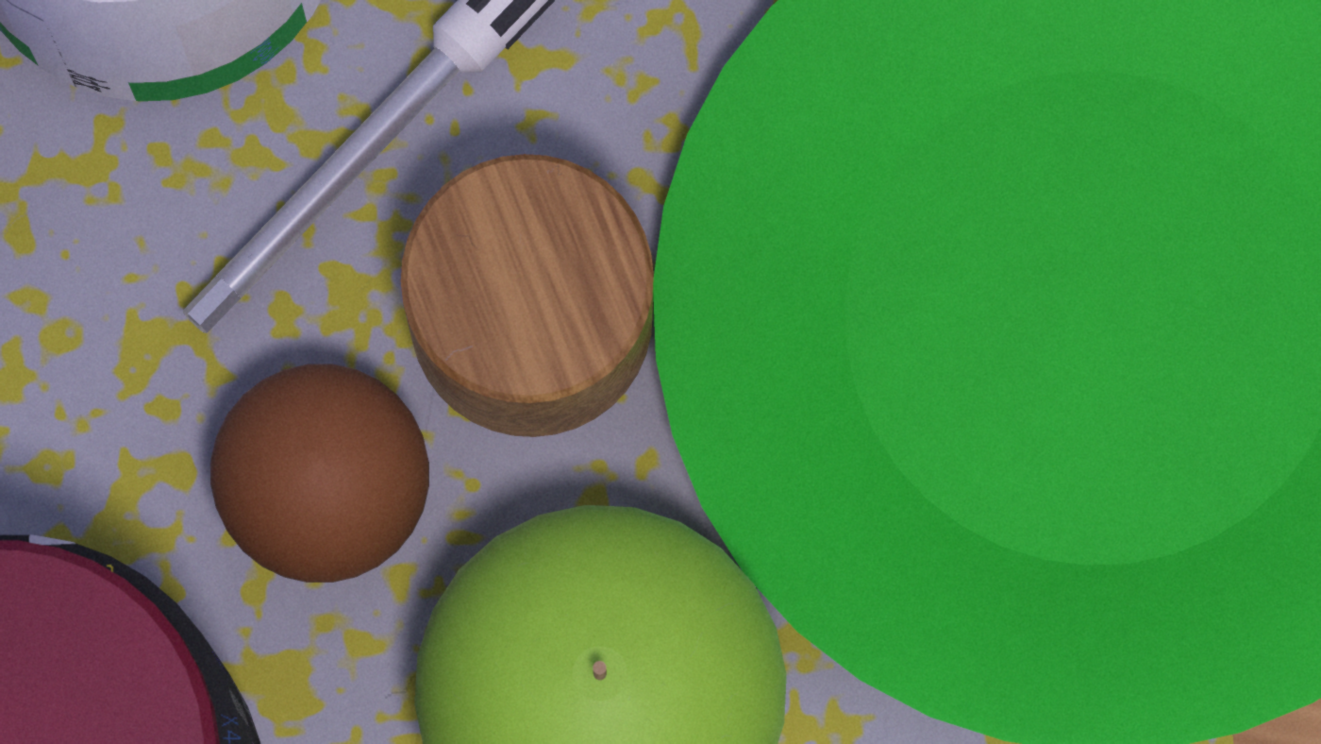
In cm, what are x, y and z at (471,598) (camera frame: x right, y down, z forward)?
(-3.6, 4.3, 102.5)

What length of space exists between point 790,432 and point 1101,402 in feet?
0.207

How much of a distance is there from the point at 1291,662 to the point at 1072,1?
14.0cm

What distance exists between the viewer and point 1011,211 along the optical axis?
1088 millimetres

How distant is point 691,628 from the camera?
3.334 feet

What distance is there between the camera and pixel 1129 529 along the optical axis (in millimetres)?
1078

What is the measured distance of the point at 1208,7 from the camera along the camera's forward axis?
3.569 ft

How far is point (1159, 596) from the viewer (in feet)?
3.517

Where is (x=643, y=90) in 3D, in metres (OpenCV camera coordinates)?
(-0.004, -0.057, 1.096)

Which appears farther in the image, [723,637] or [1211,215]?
[1211,215]

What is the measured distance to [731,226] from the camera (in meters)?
1.077

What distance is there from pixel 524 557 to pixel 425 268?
0.061 metres

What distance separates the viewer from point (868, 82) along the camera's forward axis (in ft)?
3.561

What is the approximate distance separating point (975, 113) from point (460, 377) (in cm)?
12.6

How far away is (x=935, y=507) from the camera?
42.45 inches
